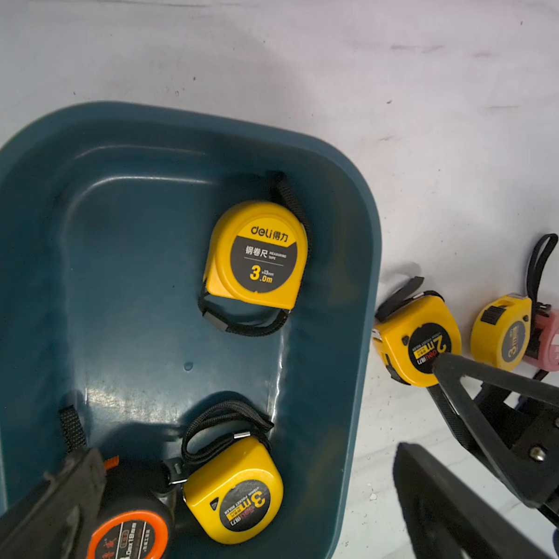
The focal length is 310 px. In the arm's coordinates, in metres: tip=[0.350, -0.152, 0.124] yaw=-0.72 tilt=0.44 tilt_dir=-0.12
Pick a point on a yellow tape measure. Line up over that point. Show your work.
Yellow tape measure: at (255, 256)
Spot straight below the gripper: (172, 331)
Gap right in the image ≈ 0.042 m
Gap up in the image ≈ 0.043 m
Image right, in the arm's axes = (cos(yaw), sin(yaw)) = (cos(-0.72), sin(-0.72)) = (0.752, -0.659)
Image up, in the arm's axes = (-sin(yaw), cos(yaw)) = (0.659, 0.752)
Move = gap right · image right + gap up · image up = 0.042 · (0.752, -0.659) + 0.043 · (0.659, 0.752) = (0.060, 0.005) m
New position = tip + move = (0.350, -0.152) + (0.060, 0.005) = (0.410, -0.147) m
Distance to move = √(0.060² + 0.005²) = 0.060 m
Lined up already (within 0.02 m)? 0.060 ≥ 0.02, so no
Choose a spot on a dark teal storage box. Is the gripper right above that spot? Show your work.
Dark teal storage box: at (8, 290)
Spot straight below the gripper: (172, 331)
Gap right in the image ≈ -0.067 m
Gap up in the image ≈ 0.041 m
Image right, in the arm's axes = (cos(yaw), sin(yaw)) = (cos(-0.72), sin(-0.72)) = (0.752, -0.659)
Image up, in the arm's axes = (-sin(yaw), cos(yaw)) = (0.659, 0.752)
Move = gap right · image right + gap up · image up = -0.067 · (0.752, -0.659) + 0.041 · (0.659, 0.752) = (-0.023, 0.075) m
New position = tip + move = (0.350, -0.152) + (-0.023, 0.075) = (0.327, -0.077) m
Distance to move = √((-0.023)² + 0.075²) = 0.078 m
Lined up (within 0.02 m)? 0.078 ≥ 0.02, so no
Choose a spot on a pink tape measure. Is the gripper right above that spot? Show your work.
Pink tape measure: at (551, 344)
Spot straight below the gripper: (172, 331)
Gap right in the image ≈ 0.355 m
Gap up in the image ≈ -0.054 m
Image right, in the arm's axes = (cos(yaw), sin(yaw)) = (cos(-0.72), sin(-0.72)) = (0.752, -0.659)
Image up, in the arm's axes = (-sin(yaw), cos(yaw)) = (0.659, 0.752)
Move = gap right · image right + gap up · image up = 0.355 · (0.752, -0.659) + (-0.054) · (0.659, 0.752) = (0.231, -0.275) m
New position = tip + move = (0.350, -0.152) + (0.231, -0.275) = (0.581, -0.427) m
Distance to move = √(0.231² + (-0.275)²) = 0.359 m
Lined up (within 0.02 m)? 0.359 ≥ 0.02, so no
